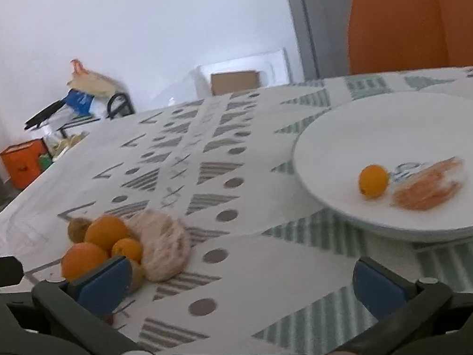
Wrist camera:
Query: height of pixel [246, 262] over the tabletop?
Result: 0.0 cm
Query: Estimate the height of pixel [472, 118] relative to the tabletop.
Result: 2.6 cm
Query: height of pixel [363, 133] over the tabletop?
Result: 1.7 cm
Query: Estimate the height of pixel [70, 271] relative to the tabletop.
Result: 2.8 cm
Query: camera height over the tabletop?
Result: 17.6 cm
